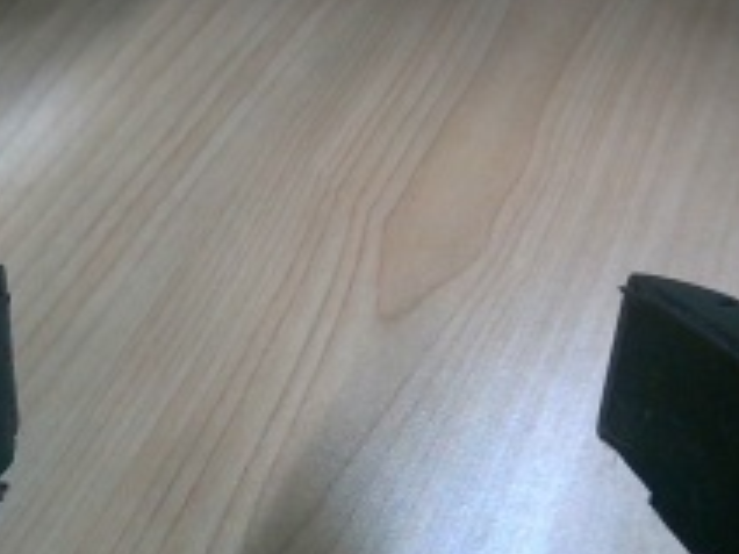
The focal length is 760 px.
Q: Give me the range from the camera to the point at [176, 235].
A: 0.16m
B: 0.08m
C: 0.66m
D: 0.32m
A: A
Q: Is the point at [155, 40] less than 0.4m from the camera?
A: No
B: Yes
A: B
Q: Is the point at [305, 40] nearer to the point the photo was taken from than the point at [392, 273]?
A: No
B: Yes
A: A
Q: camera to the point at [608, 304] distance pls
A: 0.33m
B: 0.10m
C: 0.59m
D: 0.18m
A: D
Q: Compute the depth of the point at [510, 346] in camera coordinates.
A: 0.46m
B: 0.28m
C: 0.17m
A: C
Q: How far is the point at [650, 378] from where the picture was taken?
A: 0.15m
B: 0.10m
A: B
